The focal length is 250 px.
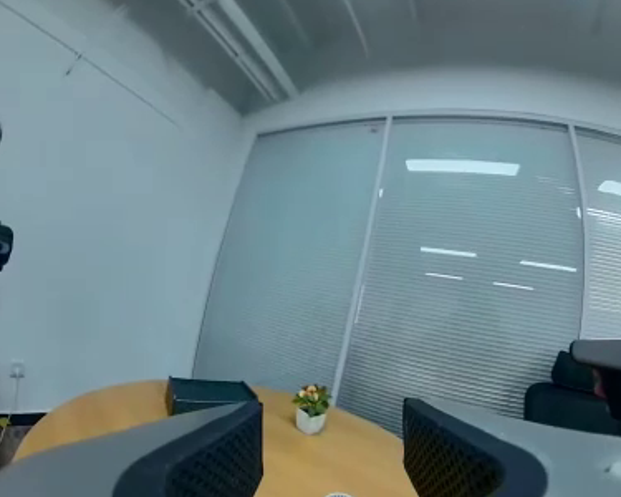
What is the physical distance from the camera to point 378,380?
1.110 metres

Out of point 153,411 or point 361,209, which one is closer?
point 153,411

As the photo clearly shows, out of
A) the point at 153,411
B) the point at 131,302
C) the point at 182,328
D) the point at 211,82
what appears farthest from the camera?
the point at 211,82

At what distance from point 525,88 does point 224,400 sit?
2294 millimetres

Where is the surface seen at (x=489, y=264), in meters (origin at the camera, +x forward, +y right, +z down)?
(1.040, 0.866, 0.062)

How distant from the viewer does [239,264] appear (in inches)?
70.02

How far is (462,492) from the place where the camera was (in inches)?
2.06

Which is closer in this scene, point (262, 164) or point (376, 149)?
point (376, 149)

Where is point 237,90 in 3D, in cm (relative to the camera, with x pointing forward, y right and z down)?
(224.5, -72.6, -153.8)

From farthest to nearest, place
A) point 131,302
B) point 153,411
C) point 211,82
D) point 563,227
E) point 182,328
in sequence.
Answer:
1. point 211,82
2. point 182,328
3. point 131,302
4. point 563,227
5. point 153,411

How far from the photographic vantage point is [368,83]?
175.9 cm

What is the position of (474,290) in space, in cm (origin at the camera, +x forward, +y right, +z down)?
(103.9, 78.3, 19.3)

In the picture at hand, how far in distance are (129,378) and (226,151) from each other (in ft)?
6.274

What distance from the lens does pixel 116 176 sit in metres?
1.412

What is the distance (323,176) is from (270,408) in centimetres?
139.7

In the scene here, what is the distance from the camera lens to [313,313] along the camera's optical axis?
54.57 inches

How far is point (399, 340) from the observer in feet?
3.710

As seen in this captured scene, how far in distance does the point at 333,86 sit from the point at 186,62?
1242mm

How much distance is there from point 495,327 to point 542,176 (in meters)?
0.873

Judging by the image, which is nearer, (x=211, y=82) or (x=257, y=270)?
(x=257, y=270)

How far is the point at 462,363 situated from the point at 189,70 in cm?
278.5

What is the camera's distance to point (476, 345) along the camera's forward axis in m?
0.956

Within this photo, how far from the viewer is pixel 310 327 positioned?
1.370m
